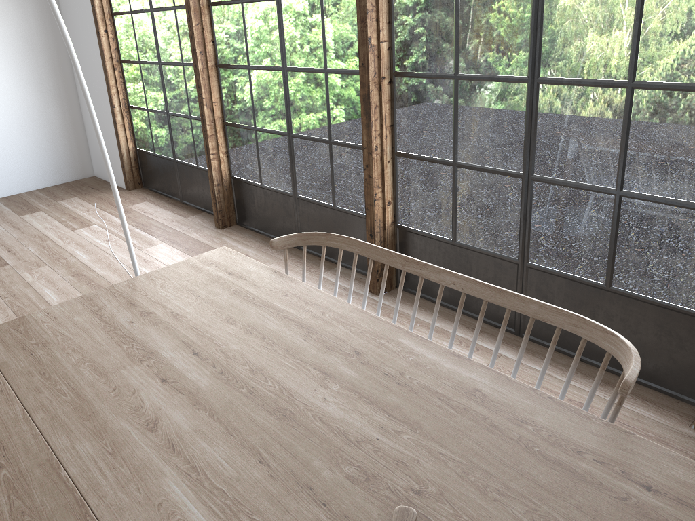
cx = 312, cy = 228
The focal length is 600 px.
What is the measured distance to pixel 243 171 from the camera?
15.2 ft

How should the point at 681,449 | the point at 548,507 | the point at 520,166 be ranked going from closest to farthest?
the point at 548,507
the point at 681,449
the point at 520,166

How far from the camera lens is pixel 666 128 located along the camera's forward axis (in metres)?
2.24

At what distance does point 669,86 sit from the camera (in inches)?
86.0

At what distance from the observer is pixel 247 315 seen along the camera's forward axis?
6.17ft

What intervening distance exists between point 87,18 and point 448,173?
429cm

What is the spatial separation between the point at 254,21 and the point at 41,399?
3.06 m

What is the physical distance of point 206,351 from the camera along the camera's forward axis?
170 cm

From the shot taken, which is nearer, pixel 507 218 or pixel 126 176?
pixel 507 218

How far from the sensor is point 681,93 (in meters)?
2.17

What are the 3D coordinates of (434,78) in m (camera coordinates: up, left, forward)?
(0.75, -0.60, 2.99)

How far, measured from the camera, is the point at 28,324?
1.93 metres

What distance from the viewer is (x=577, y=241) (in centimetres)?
264

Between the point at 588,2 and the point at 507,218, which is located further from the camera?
the point at 507,218

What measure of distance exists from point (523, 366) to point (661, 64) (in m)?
1.41

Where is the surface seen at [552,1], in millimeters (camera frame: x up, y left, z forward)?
(919, -969, 2430)

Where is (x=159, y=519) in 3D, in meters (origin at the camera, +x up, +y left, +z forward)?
(-0.56, 0.29, 1.14)

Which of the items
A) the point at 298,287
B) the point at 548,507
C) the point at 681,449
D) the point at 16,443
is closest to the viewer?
the point at 548,507

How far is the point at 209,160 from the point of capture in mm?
4686

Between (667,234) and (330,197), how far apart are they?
2.02 m

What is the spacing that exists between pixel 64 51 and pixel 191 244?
10.4ft

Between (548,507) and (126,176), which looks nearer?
(548,507)

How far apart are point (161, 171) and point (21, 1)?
2272 millimetres
